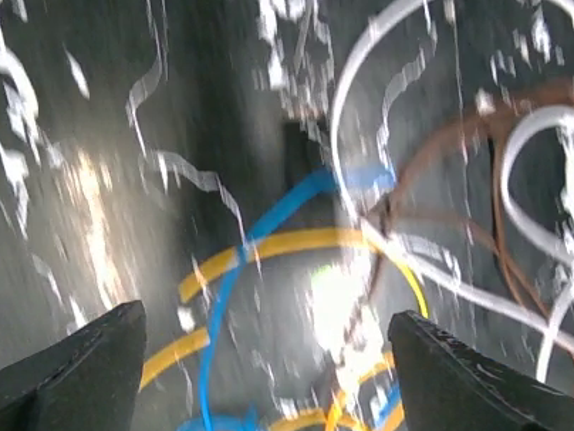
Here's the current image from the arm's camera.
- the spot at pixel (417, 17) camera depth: 7.7 inches
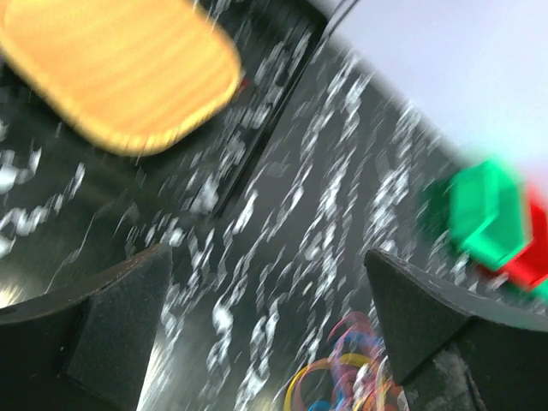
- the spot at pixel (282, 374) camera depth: 15.0 inches
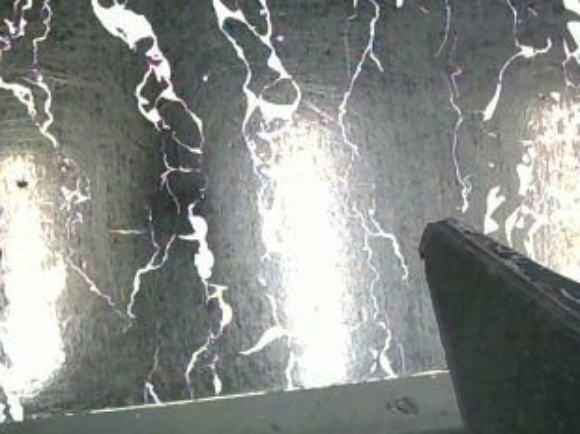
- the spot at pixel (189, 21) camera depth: 12.8 inches
